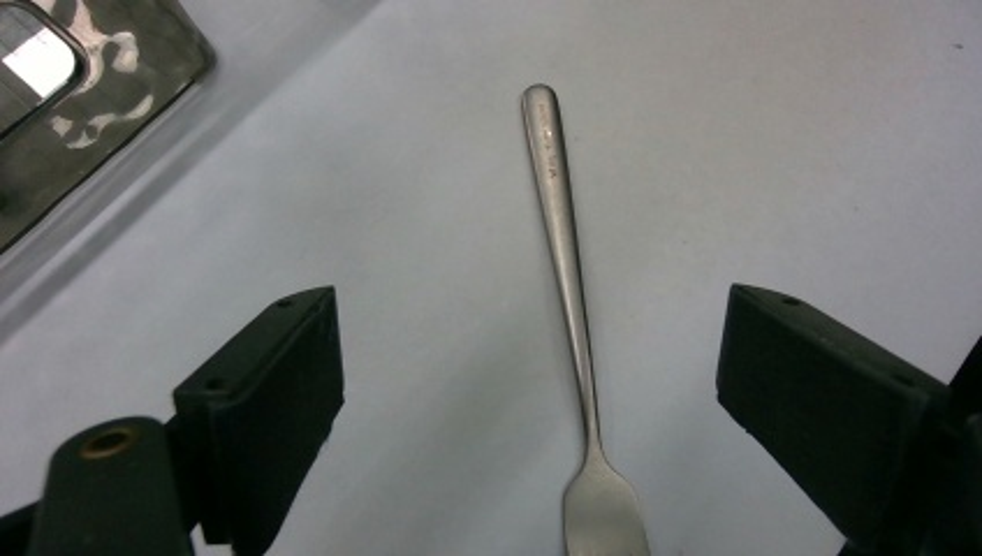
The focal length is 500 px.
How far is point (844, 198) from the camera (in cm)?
17.5
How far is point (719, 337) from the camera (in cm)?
16.4
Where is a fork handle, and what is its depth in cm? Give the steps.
Location: (540, 105)
Endpoints: (537, 87), (597, 450)
Size in pixels = √((597 - 537)² + (450 - 87)²) = 368 px
Physical size ≈ 12.8 cm
Depth = focal length × physical size / size in pixels = 500 × 12.8 / 368 = 17.4 cm
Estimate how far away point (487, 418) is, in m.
0.158
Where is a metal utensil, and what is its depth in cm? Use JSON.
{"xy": [601, 515], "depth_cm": 15.1}
